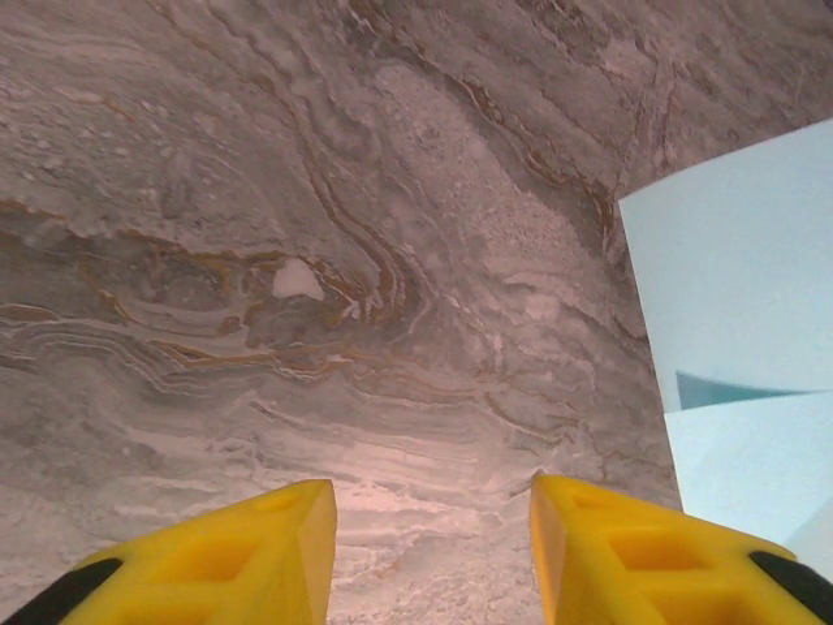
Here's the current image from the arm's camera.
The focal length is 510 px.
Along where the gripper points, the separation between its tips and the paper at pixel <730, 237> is 14.5 cm.
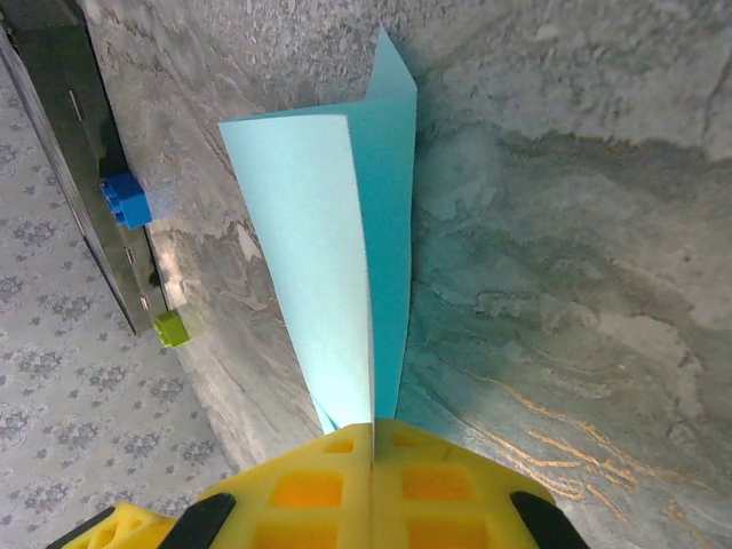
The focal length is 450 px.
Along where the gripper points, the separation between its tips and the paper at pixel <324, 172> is 3.0 cm.
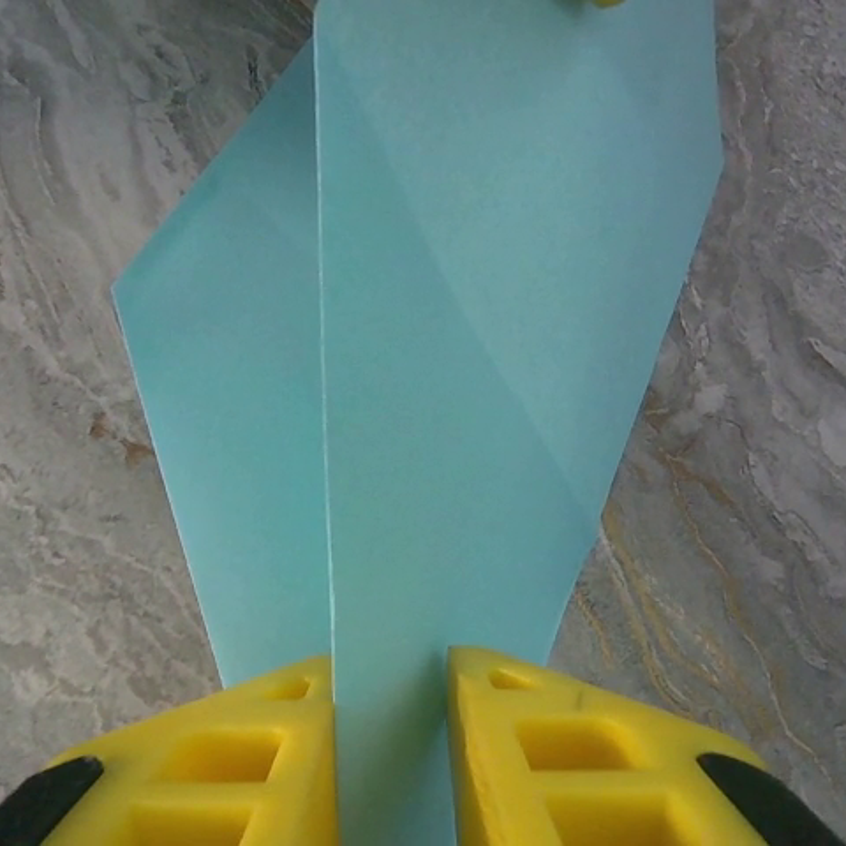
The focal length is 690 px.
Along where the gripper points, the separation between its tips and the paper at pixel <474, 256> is 1.8 cm.
